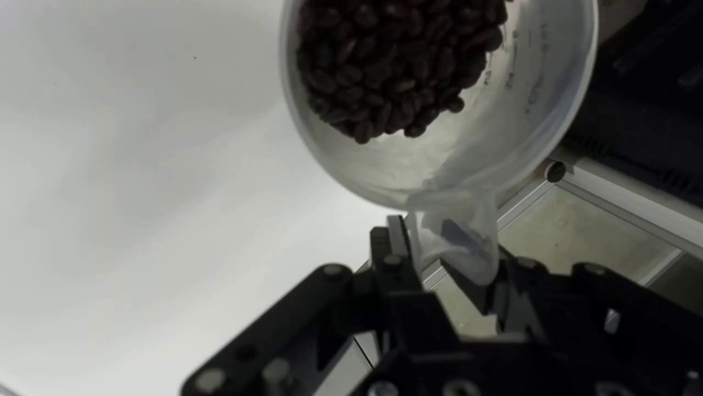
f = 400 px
How much distance separates the camera from the point at column 542, row 278 in mm? Leave out the unit.
121
Work out how far the point at column 591, row 42 is from the camera's viewpoint. I need it in mm. Leave out the unit.
117
Which has the lower depth value, the point at column 657, row 124 or the point at column 640, row 210?
point at column 657, row 124
Depth reading at the point at column 537, row 246 in mm? Leave out the unit.
2279
From where this photo was taken, how far away is the point at column 433, row 359 in mm? Leave out the unit.
80
How far back from the lens is the point at column 88, row 342 in mm? Leave out the unit.
317
How far is the point at column 657, row 124 from the point at column 88, row 342 in mm? Leave out the unit.
1796
How far do you reckon the point at column 640, row 210 is from the point at column 542, row 278 in mm? Leave out the unit.
2011
